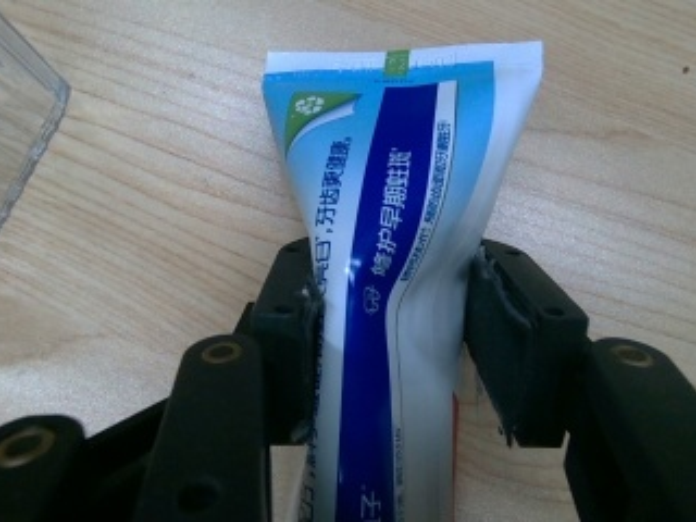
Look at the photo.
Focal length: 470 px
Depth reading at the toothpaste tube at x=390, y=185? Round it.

8cm.

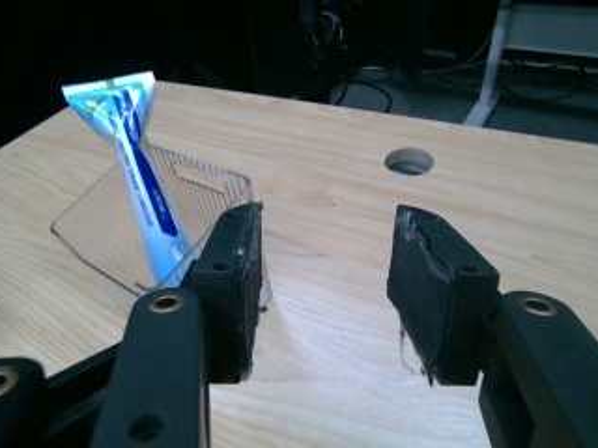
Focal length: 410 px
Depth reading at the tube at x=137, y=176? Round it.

26cm.

